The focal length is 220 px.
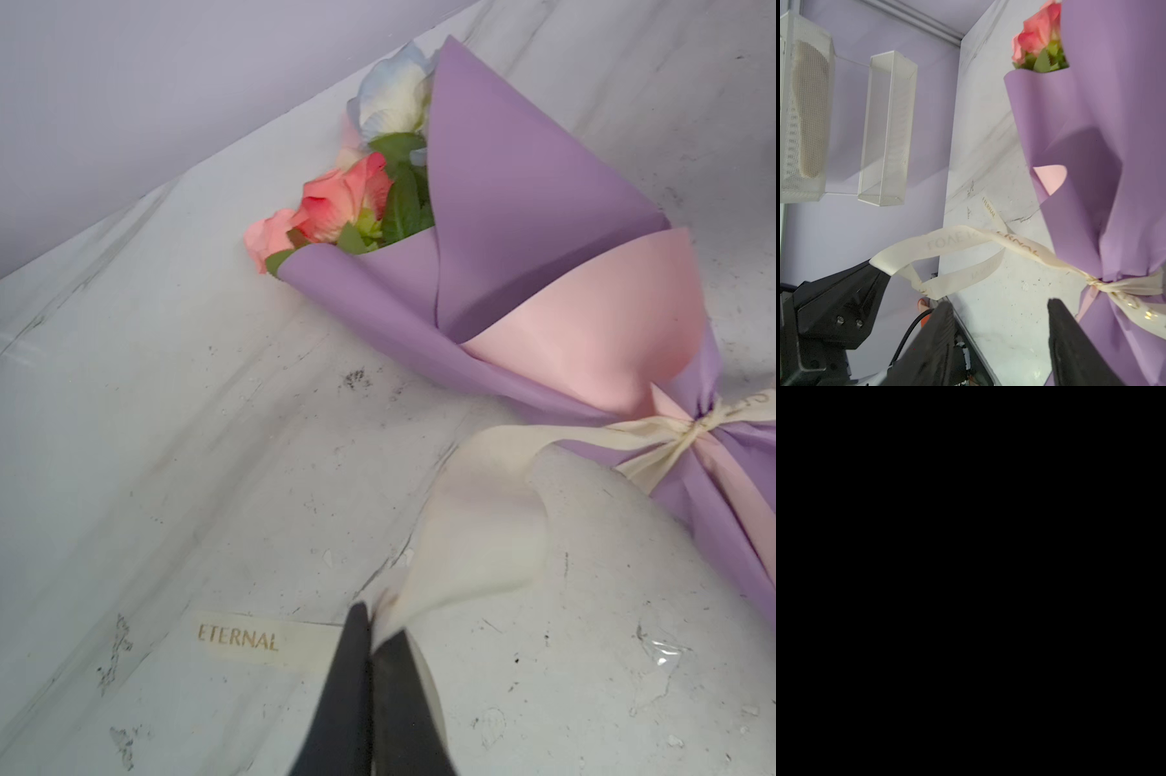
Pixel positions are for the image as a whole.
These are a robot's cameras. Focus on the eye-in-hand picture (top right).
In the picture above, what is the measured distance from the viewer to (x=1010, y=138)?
1.303 ft

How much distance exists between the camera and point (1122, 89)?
0.389 feet

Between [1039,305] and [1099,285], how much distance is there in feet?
0.55

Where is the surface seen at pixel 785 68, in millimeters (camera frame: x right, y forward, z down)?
(-329, 419, -207)

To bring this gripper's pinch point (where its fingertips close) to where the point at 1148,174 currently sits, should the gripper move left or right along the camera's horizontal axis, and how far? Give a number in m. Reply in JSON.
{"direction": "right", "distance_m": 0.096}

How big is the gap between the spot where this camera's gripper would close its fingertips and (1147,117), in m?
0.13

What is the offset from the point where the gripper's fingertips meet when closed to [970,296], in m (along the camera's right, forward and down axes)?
(-0.013, 0.408, 0.171)

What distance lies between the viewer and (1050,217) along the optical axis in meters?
0.13

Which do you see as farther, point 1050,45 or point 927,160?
point 927,160

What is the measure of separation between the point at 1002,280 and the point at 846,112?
546 mm

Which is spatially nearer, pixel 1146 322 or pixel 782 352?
pixel 1146 322

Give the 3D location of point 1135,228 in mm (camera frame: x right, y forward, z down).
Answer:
(102, 126, 21)

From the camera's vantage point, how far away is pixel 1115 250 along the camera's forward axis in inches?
5.34

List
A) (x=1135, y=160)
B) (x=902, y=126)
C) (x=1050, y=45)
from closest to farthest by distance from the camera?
(x=1135, y=160) → (x=1050, y=45) → (x=902, y=126)

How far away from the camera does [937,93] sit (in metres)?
0.69

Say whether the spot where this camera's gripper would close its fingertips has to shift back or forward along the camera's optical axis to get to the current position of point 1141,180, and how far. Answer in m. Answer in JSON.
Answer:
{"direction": "forward", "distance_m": 0.023}

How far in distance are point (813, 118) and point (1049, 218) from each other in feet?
1.68

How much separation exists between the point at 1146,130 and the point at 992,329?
1.338 feet

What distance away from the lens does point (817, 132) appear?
472 millimetres

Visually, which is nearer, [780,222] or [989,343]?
[989,343]

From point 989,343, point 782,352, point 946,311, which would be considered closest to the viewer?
point 946,311

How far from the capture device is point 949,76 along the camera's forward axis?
699mm

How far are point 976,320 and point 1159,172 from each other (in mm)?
444

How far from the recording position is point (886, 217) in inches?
26.71

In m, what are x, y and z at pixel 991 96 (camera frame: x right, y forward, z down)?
(0.043, 0.470, -0.199)

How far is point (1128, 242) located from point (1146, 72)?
0.327ft

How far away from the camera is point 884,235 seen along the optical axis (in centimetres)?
68.3
